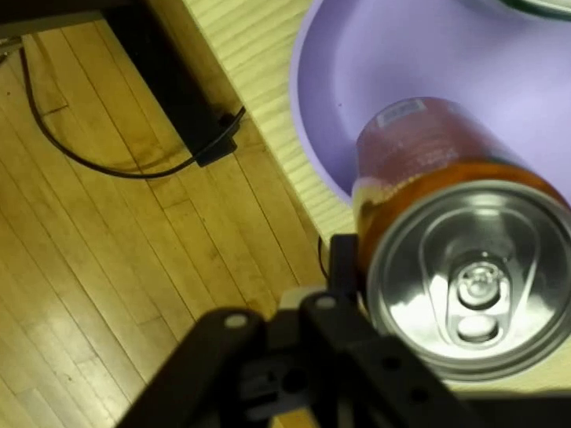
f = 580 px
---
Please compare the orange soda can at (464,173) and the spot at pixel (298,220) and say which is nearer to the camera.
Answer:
The orange soda can at (464,173) is closest.
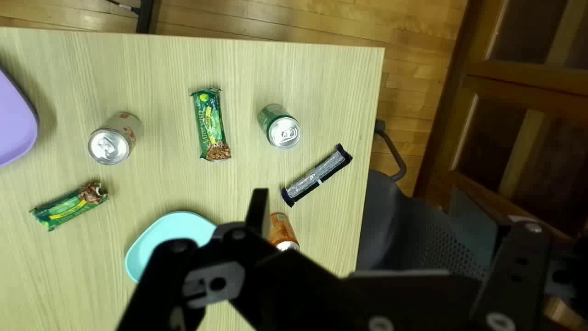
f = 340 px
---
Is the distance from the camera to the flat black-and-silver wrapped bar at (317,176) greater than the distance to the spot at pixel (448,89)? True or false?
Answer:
false
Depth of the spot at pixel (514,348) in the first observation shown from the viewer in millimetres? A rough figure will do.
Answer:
Roughly 137 millimeters.
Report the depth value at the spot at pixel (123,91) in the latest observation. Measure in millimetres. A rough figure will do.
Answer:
Estimated at 554 millimeters.
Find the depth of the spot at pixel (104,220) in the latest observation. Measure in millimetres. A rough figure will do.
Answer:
629 millimeters, roughly.
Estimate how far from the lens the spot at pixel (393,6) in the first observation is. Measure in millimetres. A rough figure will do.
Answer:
Approximately 230 millimeters.
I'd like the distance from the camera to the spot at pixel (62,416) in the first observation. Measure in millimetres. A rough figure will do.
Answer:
The spot at pixel (62,416) in the first observation sits about 1375 millimeters away.
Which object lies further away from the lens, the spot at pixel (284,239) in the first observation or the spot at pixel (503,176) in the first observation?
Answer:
My answer is the spot at pixel (284,239) in the first observation.
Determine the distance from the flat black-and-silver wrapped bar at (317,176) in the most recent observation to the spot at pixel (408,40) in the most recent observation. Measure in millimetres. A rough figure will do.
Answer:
Estimated: 847 millimeters.
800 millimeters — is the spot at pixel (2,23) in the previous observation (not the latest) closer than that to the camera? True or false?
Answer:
true
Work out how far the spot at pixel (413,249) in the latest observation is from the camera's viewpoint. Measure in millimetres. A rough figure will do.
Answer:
That's 994 millimeters.
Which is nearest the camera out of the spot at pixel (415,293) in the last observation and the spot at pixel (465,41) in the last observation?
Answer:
Going with the spot at pixel (415,293) in the last observation.
